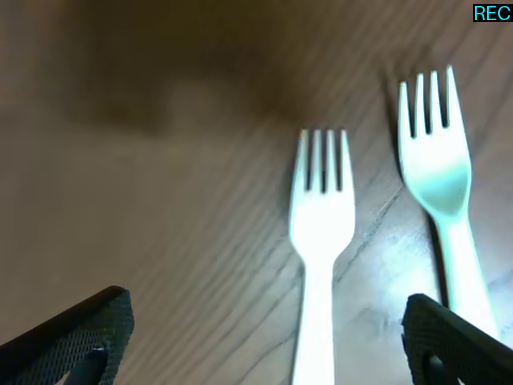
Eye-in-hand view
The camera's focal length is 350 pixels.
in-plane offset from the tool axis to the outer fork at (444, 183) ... right 7.1cm, up 1.7cm
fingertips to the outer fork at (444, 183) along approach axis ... 5.5cm
